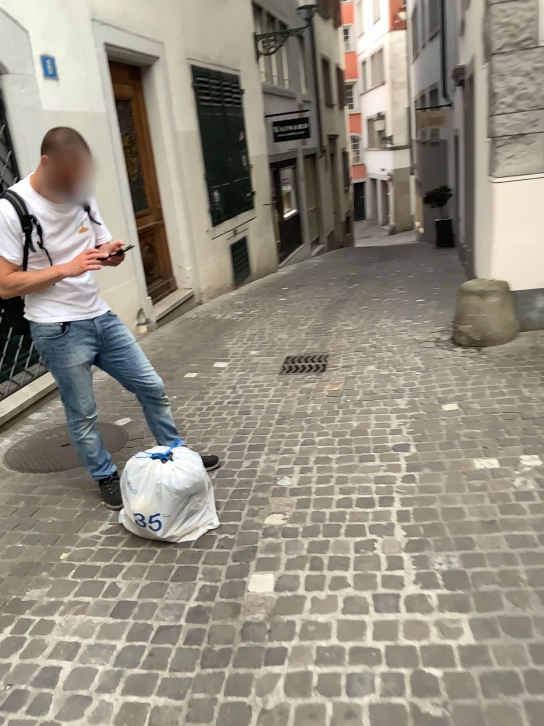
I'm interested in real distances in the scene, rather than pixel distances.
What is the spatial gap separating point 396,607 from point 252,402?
2.19 m

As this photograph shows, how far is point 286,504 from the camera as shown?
2.77 meters

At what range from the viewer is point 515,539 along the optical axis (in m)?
2.29

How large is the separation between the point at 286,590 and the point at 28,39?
4.30m

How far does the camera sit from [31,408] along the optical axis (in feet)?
14.0

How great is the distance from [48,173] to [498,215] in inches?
132

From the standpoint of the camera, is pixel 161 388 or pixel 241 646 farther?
pixel 161 388

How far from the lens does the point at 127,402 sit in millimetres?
4250

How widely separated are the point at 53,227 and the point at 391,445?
6.46 ft

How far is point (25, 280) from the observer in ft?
8.15

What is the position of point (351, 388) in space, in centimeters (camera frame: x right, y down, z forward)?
(53, 19, 411)

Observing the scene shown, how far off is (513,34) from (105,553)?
4308 mm

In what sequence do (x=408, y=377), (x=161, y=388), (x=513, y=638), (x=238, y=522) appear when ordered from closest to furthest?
(x=513, y=638) → (x=238, y=522) → (x=161, y=388) → (x=408, y=377)

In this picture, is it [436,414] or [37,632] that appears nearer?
[37,632]

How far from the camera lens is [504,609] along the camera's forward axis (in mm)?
1960

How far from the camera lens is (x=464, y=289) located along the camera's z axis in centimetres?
459

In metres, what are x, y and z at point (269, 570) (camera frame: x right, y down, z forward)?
(-0.02, 0.81, 2.33)

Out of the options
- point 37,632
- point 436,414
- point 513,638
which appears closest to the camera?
point 513,638

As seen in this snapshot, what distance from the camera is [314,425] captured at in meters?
3.60

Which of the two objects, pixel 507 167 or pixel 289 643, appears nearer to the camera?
pixel 289 643

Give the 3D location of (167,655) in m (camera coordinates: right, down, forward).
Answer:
(-0.35, 0.96, 1.97)

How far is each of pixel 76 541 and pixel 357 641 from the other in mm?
1358

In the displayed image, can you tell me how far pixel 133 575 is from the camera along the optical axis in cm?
239
